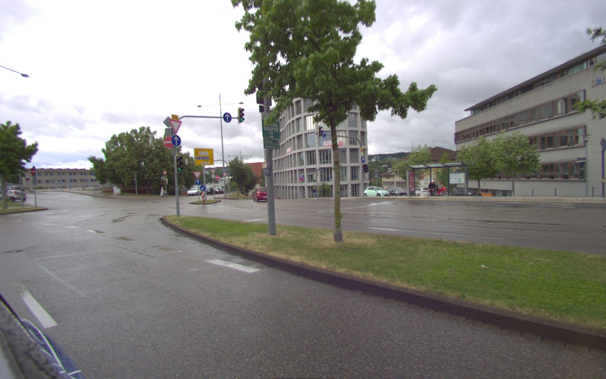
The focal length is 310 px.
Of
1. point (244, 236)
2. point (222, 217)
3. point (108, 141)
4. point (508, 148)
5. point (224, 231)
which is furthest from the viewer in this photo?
point (108, 141)

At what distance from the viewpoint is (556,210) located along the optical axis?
16.6 metres

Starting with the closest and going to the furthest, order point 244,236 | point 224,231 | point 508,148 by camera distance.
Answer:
point 244,236 → point 224,231 → point 508,148

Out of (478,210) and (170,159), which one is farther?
(170,159)

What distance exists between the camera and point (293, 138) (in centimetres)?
7201

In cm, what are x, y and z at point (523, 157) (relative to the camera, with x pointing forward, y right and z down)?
(2782, 1989, -266)

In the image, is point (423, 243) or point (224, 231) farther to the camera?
point (224, 231)

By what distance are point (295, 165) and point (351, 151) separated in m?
13.7

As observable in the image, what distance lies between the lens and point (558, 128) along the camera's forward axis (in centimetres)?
3289

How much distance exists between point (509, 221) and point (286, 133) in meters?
67.1

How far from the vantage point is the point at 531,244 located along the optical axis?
8.02 meters

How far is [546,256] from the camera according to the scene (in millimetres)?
6052

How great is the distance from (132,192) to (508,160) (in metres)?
64.4

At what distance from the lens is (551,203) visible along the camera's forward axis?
64.6ft

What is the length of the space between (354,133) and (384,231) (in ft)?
187

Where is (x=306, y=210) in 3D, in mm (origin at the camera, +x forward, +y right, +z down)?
(21205, 584, 1470)

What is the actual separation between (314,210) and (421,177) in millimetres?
18348

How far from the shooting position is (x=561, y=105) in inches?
1304

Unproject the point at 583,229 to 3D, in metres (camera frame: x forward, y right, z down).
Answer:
(10.37, 9.38, 1.31)

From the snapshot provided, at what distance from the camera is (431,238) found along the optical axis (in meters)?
8.69

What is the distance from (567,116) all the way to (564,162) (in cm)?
447

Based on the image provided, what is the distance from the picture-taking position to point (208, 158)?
109 ft

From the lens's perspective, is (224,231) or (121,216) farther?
(121,216)
